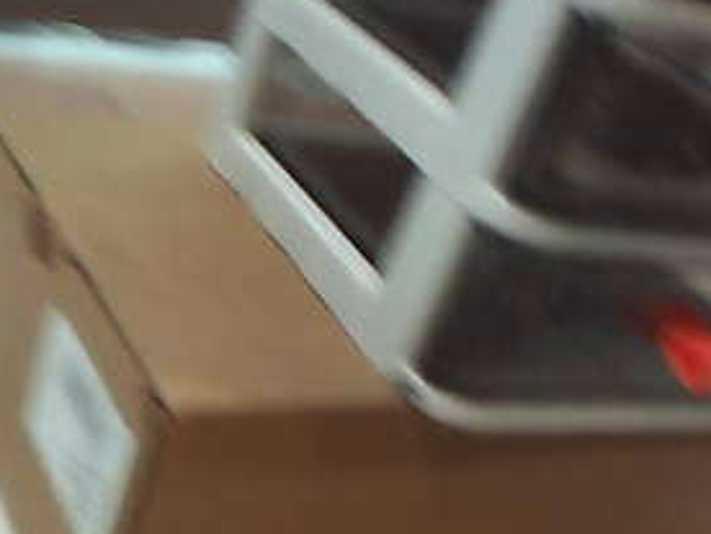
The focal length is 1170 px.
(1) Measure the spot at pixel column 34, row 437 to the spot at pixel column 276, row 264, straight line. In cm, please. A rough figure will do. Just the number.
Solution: 8
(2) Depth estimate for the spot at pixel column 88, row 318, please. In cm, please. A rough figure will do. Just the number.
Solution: 29
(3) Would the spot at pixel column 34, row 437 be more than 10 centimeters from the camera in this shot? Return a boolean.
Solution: True
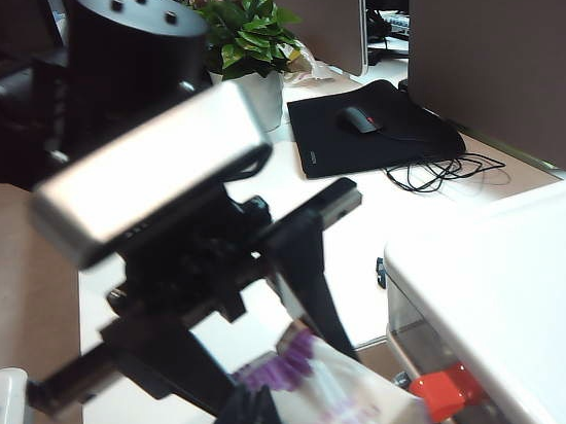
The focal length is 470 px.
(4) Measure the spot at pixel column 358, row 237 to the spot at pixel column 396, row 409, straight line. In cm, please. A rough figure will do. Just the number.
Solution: 50
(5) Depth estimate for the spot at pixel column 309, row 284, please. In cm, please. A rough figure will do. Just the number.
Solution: 20
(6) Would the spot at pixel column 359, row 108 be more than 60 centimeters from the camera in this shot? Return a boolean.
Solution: True
